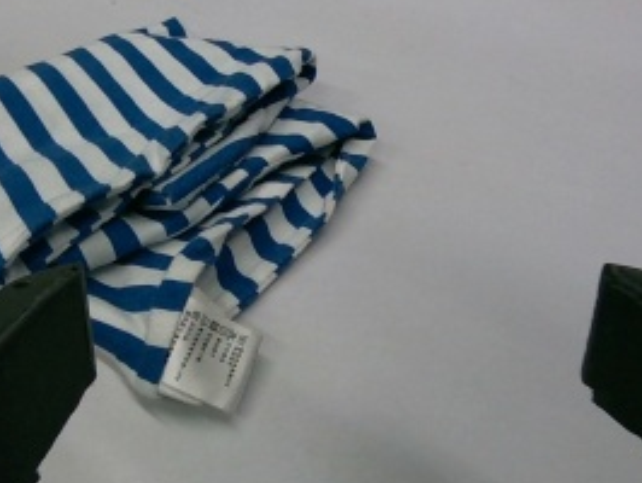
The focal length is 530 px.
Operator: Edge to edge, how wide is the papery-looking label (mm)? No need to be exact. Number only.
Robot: 24
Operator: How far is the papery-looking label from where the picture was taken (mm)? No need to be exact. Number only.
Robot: 146
